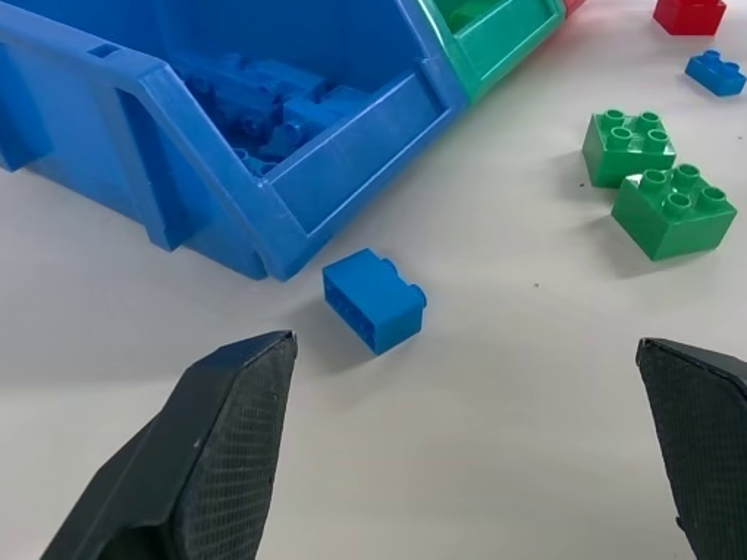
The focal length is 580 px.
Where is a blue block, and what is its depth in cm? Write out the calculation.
Pixel: (374, 299)
Endpoints: (339, 260), (412, 336)
Apparent size = √((412 - 339)² + (336 - 260)²) = 105 px
True size ≈ 3.6 cm
Depth = focal length · true size / apparent size = 580 · 3.6 / 105 = 19.9 cm
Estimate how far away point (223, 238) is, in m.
0.19
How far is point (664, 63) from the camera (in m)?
0.34
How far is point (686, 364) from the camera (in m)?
0.09
